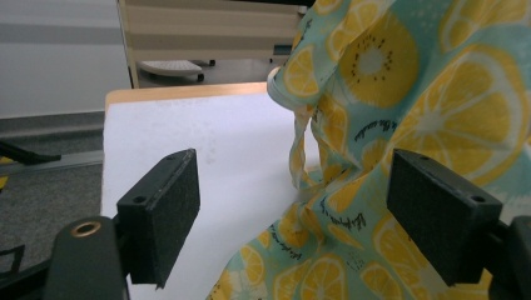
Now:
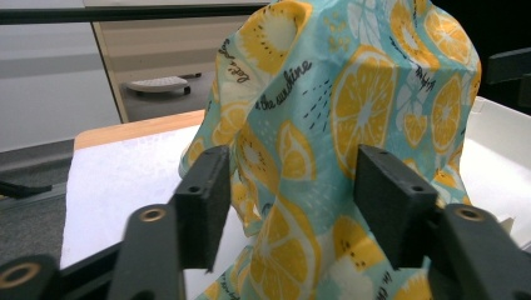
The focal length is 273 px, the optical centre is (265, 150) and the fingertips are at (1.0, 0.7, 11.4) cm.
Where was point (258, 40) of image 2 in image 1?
out of view
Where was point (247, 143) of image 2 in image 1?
[374, 43]
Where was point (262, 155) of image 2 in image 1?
[392, 56]
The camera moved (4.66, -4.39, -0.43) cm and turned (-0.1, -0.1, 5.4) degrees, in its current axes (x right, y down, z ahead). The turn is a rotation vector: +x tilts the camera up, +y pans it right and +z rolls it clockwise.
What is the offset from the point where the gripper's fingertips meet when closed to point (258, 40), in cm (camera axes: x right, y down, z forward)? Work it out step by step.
Match in image 1: out of view, so can't triangulate
Depth ~ 9.7 cm
Right of the camera = (x - centre x) * depth / focal length = (258 - 265) * 9.7 / 273 = -0.2 cm
Down from the camera = (y - centre y) * depth / focal length = (40 - 150) * 9.7 / 273 = -3.9 cm
From the fingertips = (right, down, depth) - fingertips = (-0.2, -3.9, 9.7) - (1.0, 0.7, 11.4) = (-1.2, -4.6, -1.7) cm
Between the fingers? no
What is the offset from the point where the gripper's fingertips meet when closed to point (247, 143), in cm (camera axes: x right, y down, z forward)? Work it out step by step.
Match in image 1: (374, 43)
Lens distortion: small
Without the rotation = (374, 43) rotated by (0.1, 0.1, -5.4) degrees = (364, 33)
Disparity in x = 364 - 247 = 117 px
Pixels from centre = 364 - 265 = 99 px
Depth = (focal length * move right - pixels from centre * move ahead) / disparity = (273 * 4.66 - 99 * (-0.43)) / 117 = (1272.18 - (-42.57)) / 117 = 1314.75 / 117 = 11.2 cm
Right of the camera = (x - centre x) * depth / focal length = (247 - 265) * 11.2 / 273 = -0.7 cm
Down from the camera = (y - centre y) * depth / focal length = (143 - 150) * 11.2 / 273 = -0.3 cm
From the fingertips = (right, down, depth) - fingertips = (-0.7, -0.3, 11.2) - (1.0, 0.7, 11.4) = (-1.7, -1.0, -0.2) cm
Between the fingers? maybe
